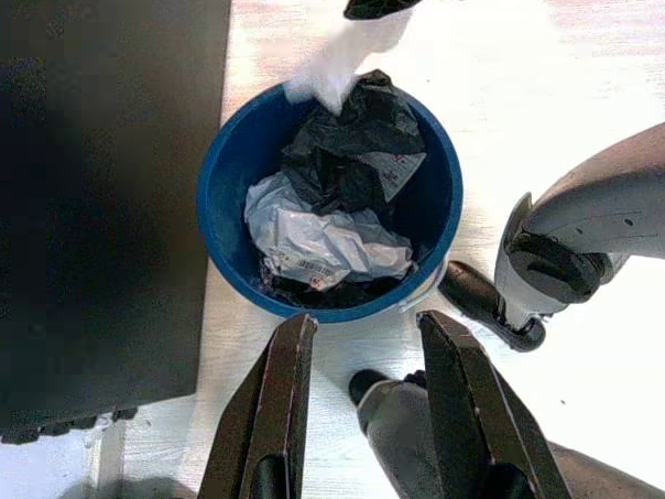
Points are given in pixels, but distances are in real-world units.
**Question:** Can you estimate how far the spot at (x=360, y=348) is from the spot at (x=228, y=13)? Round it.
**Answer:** 28 in.

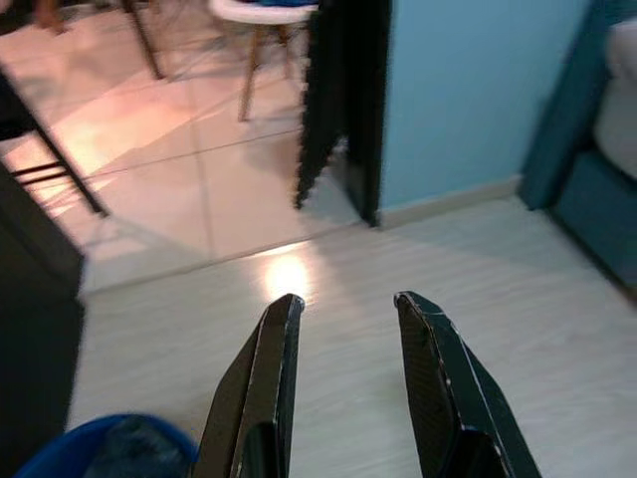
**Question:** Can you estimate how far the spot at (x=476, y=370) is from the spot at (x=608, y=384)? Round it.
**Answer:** 39 in.

